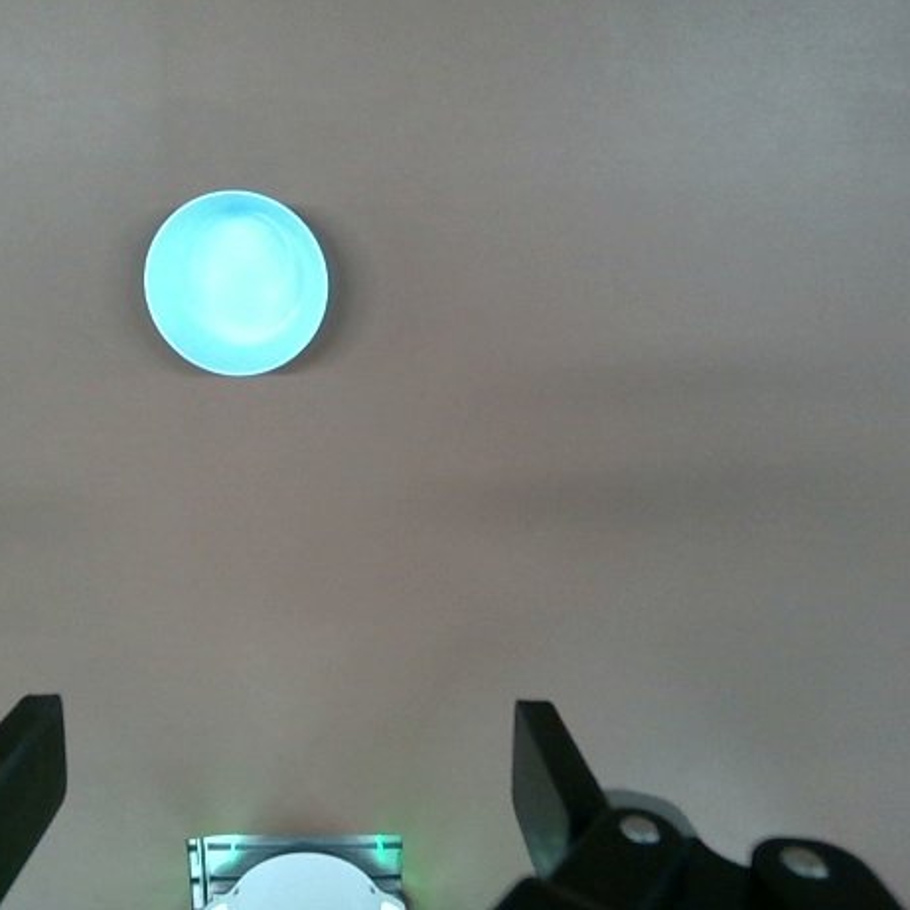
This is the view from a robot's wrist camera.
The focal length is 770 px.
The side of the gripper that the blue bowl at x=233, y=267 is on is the left.
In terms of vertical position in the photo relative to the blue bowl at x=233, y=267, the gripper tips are further down.
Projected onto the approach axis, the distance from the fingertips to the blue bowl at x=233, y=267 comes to 39.3 cm.
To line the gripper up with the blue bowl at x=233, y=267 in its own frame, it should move 6.5 cm left and 13.6 cm up.
